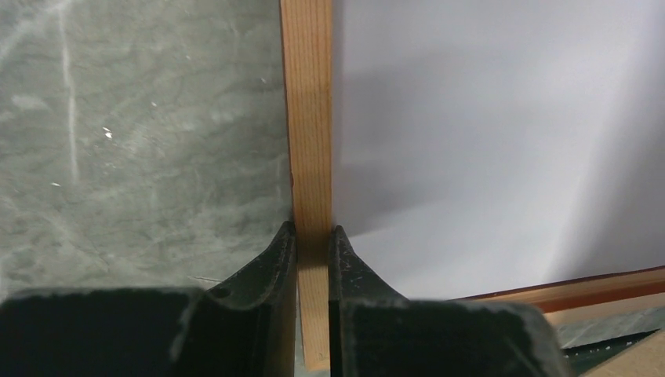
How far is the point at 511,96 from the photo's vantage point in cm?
13.9

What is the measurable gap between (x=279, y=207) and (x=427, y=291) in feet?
0.342

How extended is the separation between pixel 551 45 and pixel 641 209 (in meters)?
0.129

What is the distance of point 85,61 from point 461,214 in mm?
164

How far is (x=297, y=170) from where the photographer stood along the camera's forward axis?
0.127 meters

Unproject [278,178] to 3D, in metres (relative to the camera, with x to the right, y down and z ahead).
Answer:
(-0.022, -0.005, 0.141)

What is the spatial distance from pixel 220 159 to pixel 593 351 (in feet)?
1.098

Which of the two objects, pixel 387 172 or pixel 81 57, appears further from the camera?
pixel 387 172

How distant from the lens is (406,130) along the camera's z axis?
0.139 m

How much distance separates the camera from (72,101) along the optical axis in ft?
0.364

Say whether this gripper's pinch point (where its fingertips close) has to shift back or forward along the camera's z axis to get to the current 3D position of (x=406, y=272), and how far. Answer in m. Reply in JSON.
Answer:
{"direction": "forward", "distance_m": 0.033}

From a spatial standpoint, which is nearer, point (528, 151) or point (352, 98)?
point (352, 98)

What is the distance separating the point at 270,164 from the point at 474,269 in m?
0.132

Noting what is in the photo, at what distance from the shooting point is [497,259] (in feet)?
0.625

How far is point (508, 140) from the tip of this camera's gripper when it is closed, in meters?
0.094

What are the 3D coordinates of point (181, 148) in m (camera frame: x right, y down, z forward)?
(-0.056, -0.016, 0.126)

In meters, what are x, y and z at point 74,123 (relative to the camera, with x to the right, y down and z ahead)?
(-0.088, -0.023, 0.114)

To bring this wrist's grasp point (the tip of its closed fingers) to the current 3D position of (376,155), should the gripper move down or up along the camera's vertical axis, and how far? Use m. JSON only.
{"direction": "up", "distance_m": 0.032}

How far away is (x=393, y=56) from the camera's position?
122mm

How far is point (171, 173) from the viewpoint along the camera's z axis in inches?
5.13

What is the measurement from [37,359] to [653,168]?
24.6 centimetres

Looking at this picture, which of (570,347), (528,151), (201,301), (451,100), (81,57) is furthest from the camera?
(570,347)

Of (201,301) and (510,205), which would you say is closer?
(201,301)

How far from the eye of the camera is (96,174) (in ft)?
0.409

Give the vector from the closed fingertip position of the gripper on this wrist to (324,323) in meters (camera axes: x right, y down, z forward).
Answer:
(0.002, 0.050, 0.024)

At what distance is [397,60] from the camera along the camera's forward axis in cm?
12.3

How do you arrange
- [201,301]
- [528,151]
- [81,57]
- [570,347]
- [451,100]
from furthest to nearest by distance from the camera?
[570,347], [528,151], [451,100], [81,57], [201,301]
